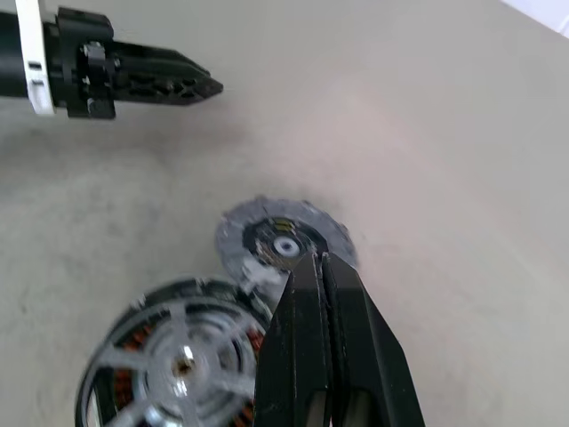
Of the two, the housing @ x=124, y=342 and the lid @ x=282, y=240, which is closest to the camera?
The closer one is the housing.
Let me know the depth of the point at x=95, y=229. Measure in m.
It's about 0.233 metres away.
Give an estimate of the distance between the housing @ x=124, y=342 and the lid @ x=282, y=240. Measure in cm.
It comes to 10.8 centimetres.
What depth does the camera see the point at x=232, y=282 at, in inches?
That's 7.4 inches.
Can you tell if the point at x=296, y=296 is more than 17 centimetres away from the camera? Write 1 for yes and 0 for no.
0
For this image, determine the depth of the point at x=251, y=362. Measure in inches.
Roughly 6.4 inches from the viewpoint.
